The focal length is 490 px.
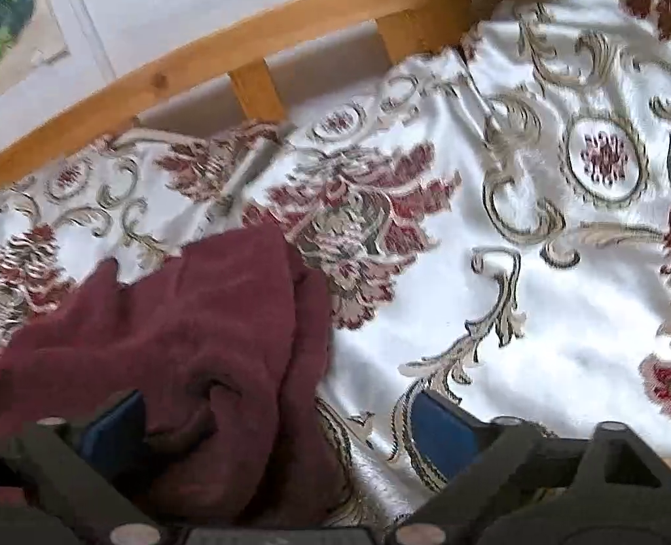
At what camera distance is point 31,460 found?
6.6cm

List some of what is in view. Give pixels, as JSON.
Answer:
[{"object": "maroon garment", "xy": [222, 322]}]

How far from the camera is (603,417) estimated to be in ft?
0.53

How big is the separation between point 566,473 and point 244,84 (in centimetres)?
58.0

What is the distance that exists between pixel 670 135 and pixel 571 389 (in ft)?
0.60

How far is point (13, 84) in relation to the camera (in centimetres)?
61.4

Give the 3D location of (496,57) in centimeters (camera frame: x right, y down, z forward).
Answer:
(15.3, -19.7, 40.2)

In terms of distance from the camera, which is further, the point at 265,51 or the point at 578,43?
the point at 265,51

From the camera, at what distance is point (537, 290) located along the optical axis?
23.9cm

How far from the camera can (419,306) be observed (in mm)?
271

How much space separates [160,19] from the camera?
587 millimetres

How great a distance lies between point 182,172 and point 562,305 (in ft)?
1.51

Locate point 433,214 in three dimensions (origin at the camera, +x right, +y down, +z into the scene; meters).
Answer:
(0.066, -0.039, 0.322)

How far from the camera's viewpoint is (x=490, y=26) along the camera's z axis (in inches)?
16.64

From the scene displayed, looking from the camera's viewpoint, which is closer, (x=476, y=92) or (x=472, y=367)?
(x=472, y=367)

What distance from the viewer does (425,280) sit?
285 millimetres

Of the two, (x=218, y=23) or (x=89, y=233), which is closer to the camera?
(x=89, y=233)

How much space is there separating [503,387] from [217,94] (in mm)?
528
